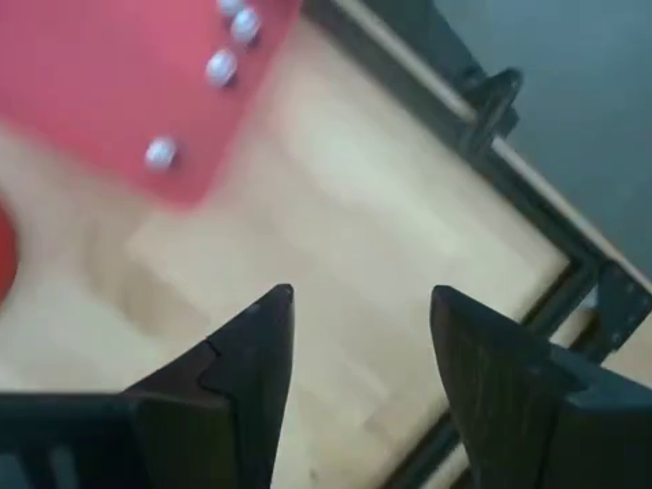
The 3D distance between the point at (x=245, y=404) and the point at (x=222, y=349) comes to 0.9 cm.
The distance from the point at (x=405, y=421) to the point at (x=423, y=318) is 9.5 cm.
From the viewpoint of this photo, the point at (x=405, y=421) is 39.7 cm away.
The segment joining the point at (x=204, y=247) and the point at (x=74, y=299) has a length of 11.5 cm.
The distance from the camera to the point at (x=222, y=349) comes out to 7.1 cm.
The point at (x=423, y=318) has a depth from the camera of 39.2 cm.
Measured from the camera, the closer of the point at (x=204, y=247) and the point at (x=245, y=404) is the point at (x=245, y=404).
